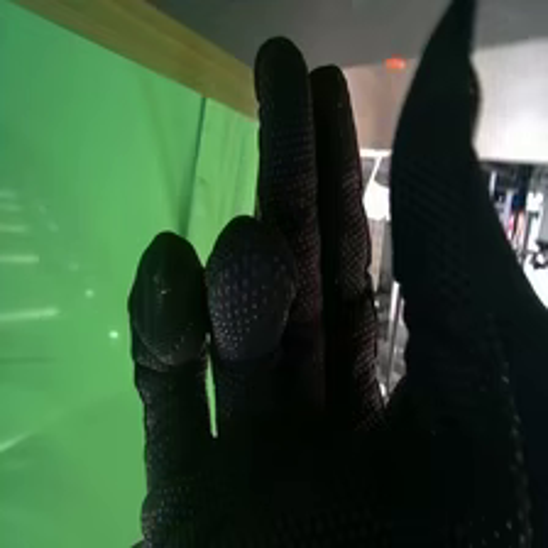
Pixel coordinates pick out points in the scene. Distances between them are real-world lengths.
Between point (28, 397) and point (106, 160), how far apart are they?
0.496 m

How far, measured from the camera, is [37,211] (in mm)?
821

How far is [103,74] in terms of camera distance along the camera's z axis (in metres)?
0.873

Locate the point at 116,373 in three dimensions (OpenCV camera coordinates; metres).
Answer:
(-0.598, 0.212, 1.024)

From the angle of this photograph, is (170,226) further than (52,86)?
Yes

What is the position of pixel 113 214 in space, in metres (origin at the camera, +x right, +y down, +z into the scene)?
(-0.562, -0.113, 0.948)

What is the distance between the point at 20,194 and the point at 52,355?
300 millimetres

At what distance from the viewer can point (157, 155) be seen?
1.028m

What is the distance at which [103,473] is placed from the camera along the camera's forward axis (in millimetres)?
1044

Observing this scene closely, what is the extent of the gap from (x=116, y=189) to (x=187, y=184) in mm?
266

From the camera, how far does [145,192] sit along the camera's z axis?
101.5 centimetres

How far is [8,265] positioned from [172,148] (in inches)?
20.93

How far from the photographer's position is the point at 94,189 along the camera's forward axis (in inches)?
35.40

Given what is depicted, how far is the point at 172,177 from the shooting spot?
42.56 inches

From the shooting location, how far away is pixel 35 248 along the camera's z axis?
0.833m

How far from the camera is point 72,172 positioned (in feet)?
2.800

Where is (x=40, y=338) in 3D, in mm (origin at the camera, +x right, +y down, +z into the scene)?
(-755, 120, 875)

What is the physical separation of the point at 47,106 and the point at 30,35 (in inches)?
4.05

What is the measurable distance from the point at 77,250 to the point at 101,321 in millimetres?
161

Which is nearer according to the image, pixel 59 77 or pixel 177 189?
pixel 59 77
